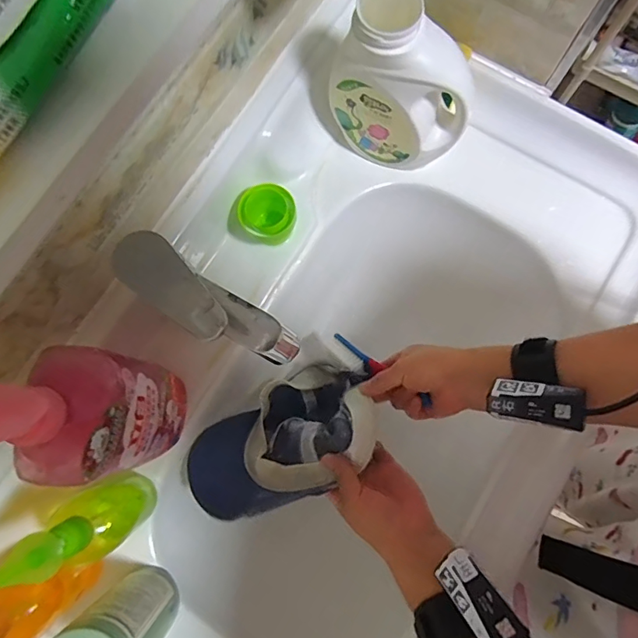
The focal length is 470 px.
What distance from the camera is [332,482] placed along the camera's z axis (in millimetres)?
458

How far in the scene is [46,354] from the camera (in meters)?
0.336

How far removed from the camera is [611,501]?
55.5cm

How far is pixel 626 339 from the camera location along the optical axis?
0.379 m

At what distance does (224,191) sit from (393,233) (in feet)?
0.747

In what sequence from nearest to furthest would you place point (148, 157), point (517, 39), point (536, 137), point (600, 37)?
point (148, 157) → point (517, 39) → point (536, 137) → point (600, 37)

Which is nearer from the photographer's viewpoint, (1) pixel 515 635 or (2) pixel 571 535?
(1) pixel 515 635

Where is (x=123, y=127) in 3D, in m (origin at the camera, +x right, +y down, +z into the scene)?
(-0.080, -0.079, 0.193)

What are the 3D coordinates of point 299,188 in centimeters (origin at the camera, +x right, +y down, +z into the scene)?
(-2.2, -15.2, 54.3)

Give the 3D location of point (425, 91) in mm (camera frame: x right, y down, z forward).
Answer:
(97, -208, 425)

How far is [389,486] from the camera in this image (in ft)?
1.519

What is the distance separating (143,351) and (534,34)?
551mm

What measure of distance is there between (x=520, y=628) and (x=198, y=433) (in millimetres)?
371

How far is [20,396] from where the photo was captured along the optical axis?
248mm

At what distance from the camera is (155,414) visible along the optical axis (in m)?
0.407

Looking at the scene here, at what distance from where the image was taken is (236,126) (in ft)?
1.581

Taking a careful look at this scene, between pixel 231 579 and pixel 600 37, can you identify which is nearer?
pixel 231 579

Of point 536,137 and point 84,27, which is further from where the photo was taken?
point 536,137

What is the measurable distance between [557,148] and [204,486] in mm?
577

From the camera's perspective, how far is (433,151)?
512 mm

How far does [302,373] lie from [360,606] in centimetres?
27.6

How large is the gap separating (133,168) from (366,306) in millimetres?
372

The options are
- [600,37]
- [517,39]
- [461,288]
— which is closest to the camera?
[517,39]
